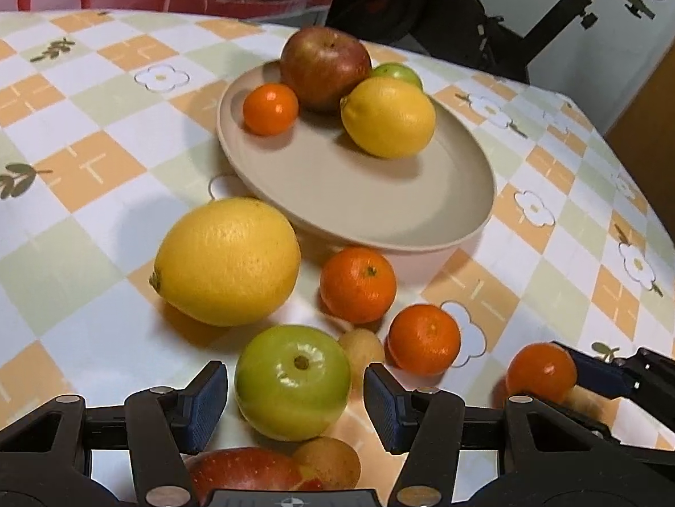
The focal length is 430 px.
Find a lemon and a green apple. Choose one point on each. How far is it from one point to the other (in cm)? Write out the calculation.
Lemon: at (227, 264), depth: about 16.6 cm
Green apple: at (290, 370), depth: about 15.2 cm
Gap in the image plane: about 4.6 cm
Depth gap = 16.6 - 15.2 = 1.4 cm
Total distance = sqrt(gap in the image plane^2 + depth gap^2) = sqrt(4.6^2 + 1.4^2) = 4.8 cm
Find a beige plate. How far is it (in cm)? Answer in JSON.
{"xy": [430, 200], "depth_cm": 28.1}
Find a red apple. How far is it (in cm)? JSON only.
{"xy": [322, 64], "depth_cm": 26.4}
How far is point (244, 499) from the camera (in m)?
0.06
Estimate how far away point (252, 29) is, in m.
0.39
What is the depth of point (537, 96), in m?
0.48
